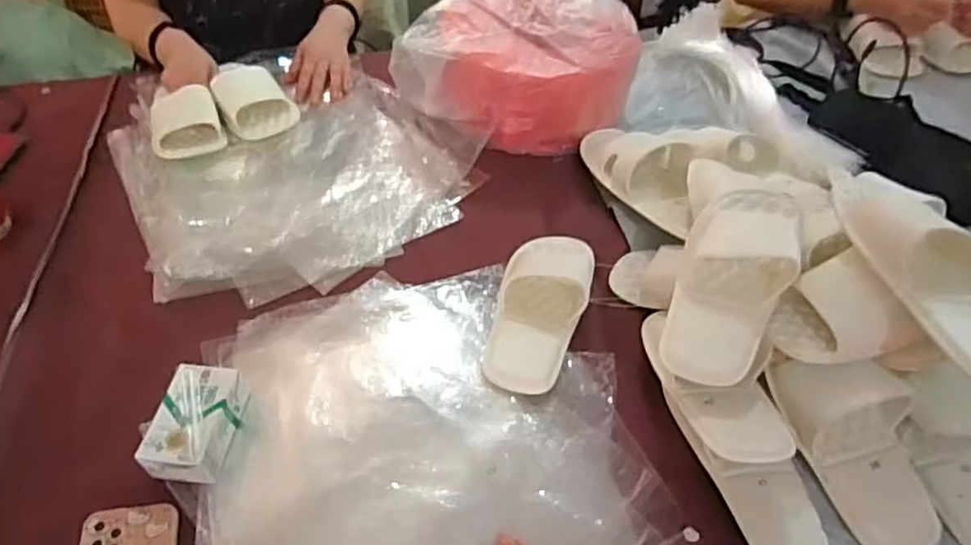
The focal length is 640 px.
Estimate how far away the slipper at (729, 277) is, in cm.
62.9
